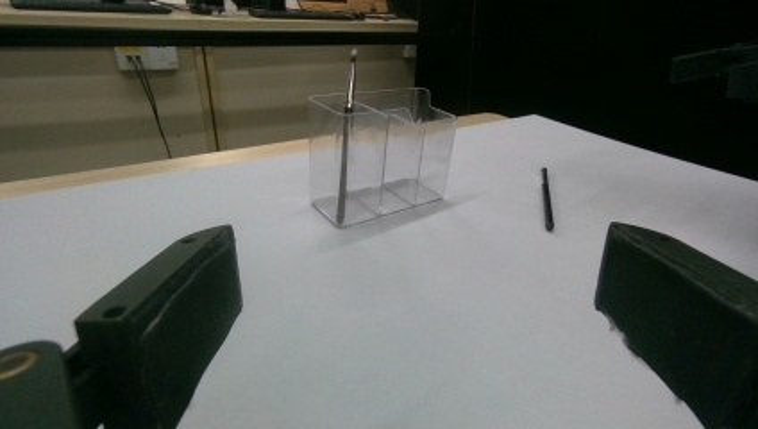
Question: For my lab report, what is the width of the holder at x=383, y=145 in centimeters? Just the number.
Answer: 13.3

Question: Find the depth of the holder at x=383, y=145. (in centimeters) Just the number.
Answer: 31.7

